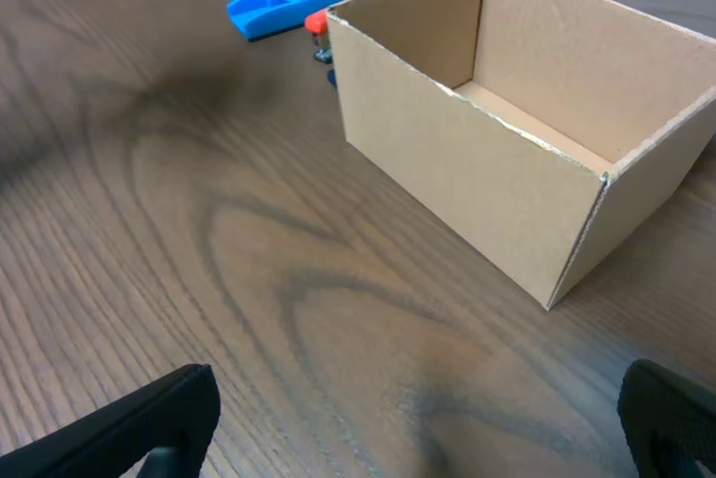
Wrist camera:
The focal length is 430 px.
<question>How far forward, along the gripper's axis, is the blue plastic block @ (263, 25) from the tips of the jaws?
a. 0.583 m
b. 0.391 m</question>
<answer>b.</answer>
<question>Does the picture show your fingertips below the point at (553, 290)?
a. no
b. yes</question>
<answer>b.</answer>
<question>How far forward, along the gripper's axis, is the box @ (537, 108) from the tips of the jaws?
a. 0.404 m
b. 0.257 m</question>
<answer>b.</answer>
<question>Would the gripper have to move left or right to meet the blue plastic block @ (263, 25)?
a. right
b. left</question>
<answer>b.</answer>
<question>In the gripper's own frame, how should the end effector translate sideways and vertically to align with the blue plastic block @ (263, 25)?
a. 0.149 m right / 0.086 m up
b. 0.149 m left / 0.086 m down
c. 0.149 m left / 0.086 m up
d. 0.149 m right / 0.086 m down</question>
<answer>c.</answer>
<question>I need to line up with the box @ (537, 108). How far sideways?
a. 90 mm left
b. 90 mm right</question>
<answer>b.</answer>
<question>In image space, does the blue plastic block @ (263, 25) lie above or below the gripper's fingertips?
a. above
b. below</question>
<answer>a.</answer>
